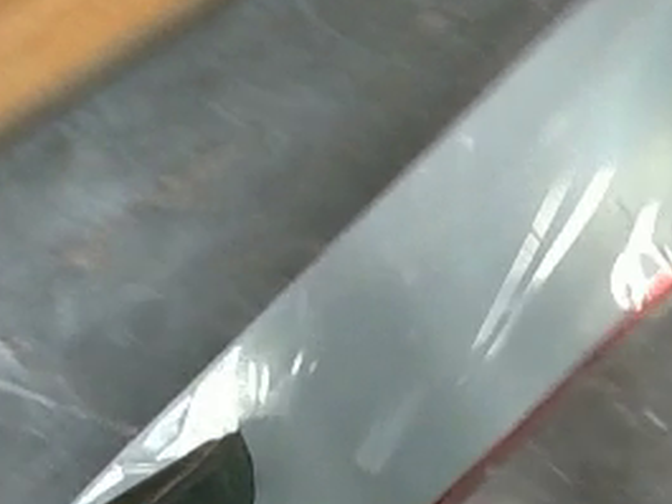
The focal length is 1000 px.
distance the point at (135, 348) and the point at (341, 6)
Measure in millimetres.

86 mm

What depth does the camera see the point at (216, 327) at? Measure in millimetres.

219 mm

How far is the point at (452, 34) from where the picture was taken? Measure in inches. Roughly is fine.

8 in

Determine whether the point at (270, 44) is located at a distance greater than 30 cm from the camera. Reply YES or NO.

NO

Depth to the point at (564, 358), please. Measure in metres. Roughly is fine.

0.14 m

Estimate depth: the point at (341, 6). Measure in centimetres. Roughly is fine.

22 cm

